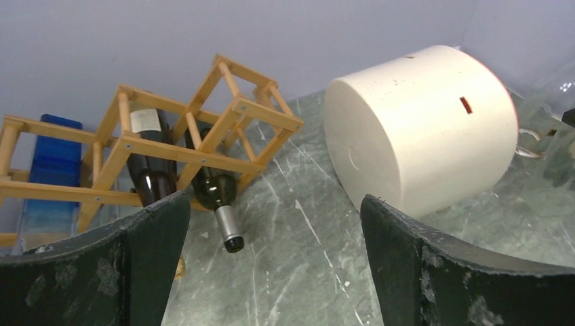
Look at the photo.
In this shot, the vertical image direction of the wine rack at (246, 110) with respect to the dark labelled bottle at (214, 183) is up.
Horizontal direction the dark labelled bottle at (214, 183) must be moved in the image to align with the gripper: right.
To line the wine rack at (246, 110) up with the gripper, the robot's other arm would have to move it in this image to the right.
